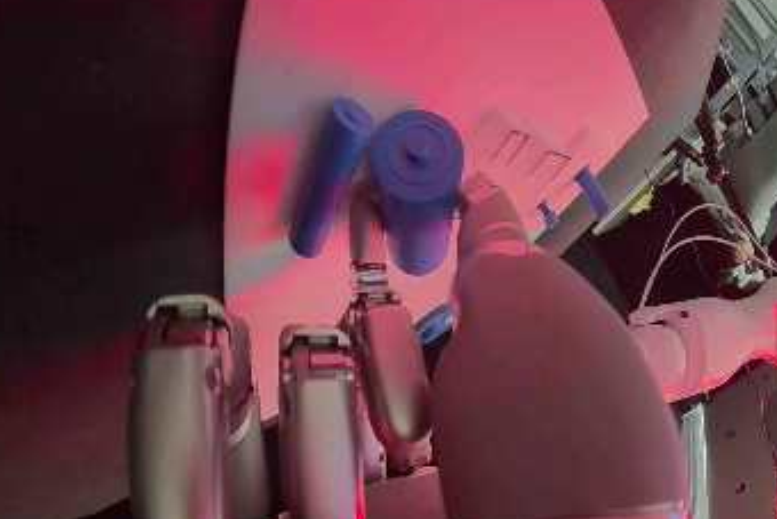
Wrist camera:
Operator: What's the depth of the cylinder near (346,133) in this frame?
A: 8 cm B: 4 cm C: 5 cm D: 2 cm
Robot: A
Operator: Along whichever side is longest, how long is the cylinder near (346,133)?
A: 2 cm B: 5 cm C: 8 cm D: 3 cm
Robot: B
